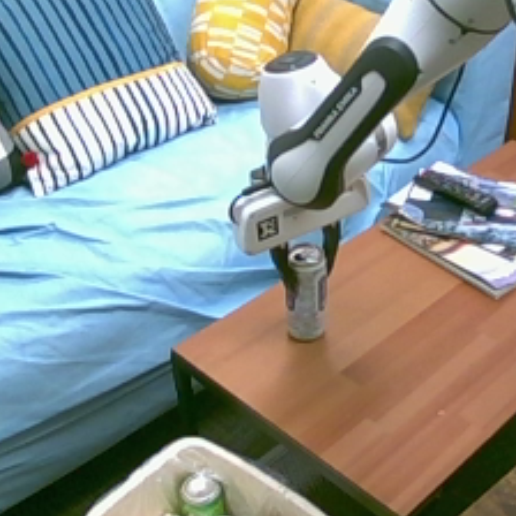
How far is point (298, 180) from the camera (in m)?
1.026
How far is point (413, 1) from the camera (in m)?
0.907
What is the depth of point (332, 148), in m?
0.994
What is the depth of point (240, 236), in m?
1.200
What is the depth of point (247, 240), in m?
1.195
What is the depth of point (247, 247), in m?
1.201
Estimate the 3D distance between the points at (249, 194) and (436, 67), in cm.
34.9
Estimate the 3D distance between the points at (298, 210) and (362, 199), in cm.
10.2
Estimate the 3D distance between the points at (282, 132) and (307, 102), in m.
0.051
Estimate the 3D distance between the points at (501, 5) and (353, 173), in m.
0.267
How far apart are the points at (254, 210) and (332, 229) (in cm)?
14.4
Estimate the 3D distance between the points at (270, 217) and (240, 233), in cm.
4.4
